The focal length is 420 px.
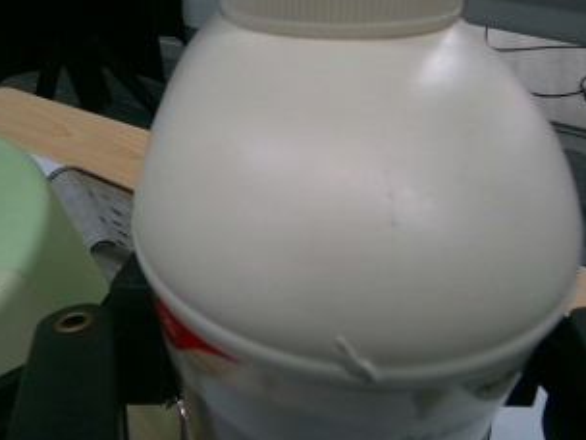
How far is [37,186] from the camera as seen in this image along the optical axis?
0.09 metres

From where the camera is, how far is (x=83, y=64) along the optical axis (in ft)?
4.28

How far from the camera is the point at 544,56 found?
5.744ft

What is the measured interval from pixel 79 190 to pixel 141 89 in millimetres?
1203

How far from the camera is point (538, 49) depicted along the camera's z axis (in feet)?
5.83

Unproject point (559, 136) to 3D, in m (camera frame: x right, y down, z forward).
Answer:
(0.889, -0.281, 1.426)

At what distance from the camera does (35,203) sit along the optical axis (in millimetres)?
90

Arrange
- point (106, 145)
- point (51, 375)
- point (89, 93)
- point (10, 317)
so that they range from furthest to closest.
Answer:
point (89, 93)
point (106, 145)
point (10, 317)
point (51, 375)

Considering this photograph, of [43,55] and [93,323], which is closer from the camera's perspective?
[93,323]

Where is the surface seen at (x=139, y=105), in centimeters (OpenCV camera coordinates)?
(-54.8, -41.0, 146.7)

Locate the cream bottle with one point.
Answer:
(359,178)

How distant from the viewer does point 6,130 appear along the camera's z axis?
41.9 centimetres

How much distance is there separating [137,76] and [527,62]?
4.949 ft

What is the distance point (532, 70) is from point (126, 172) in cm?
178.8

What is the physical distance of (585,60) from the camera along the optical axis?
1.73m

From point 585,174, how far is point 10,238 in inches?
61.61

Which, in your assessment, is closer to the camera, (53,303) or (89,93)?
(53,303)

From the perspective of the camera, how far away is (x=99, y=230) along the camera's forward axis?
0.30m
